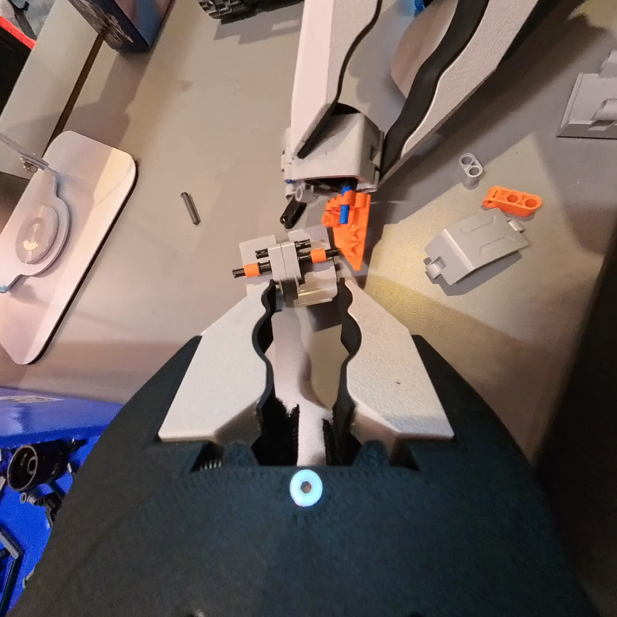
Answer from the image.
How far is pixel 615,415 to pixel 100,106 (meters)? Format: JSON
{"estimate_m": 0.475}
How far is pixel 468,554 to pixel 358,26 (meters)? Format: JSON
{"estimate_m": 0.141}
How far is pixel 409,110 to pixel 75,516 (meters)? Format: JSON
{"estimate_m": 0.170}
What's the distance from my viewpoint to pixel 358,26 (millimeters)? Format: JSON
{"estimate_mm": 86}
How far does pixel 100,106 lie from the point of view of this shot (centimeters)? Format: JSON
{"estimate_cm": 28.7}
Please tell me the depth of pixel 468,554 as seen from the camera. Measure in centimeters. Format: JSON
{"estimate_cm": 4.1}
